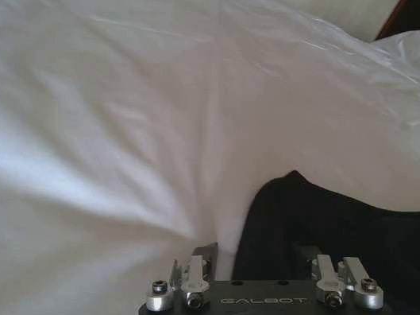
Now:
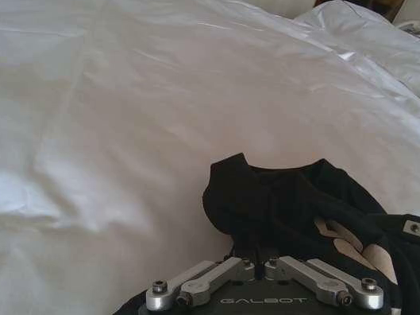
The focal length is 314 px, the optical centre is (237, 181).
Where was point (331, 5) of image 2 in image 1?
[415, 36]
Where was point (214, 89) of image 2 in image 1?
[328, 112]
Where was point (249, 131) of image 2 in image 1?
[369, 162]
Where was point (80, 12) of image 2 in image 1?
[201, 17]
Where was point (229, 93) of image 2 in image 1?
[341, 118]
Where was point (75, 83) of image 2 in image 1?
[215, 91]
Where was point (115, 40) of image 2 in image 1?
[235, 49]
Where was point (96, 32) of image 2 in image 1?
[219, 39]
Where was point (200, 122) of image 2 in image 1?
[325, 147]
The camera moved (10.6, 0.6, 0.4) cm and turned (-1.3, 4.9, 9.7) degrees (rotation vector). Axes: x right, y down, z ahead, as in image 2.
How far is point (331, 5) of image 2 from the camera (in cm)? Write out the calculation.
Same point in image 1: (415, 36)
Lens distortion: small
With the camera's turn undone = (415, 36) rotated by (1.3, -4.9, -9.7) degrees = (357, 8)
Shift in x = 357 - 331 = 26 px
Pixels from centre = 357 - 237 = 120 px
Depth = (focal length * move right - pixels from centre * move ahead) / shift = (314 * 10.6 - 120 * 0.4) / 26 = (3328.4 - 48) / 26 = 3280.4 / 26 = 126.2 cm
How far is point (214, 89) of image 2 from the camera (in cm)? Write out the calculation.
Same point in image 1: (328, 112)
Lens distortion: small
With the camera's turn undone = (328, 112) rotated by (1.3, -4.9, -9.7) degrees = (287, 94)
Shift in x = 287 - 214 = 73 px
Pixels from centre = 287 - 237 = 50 px
Depth = (focal length * move right - pixels from centre * move ahead) / shift = (314 * 10.6 - 50 * 0.4) / 73 = (3328.4 - 20) / 73 = 3308.4 / 73 = 45.3 cm
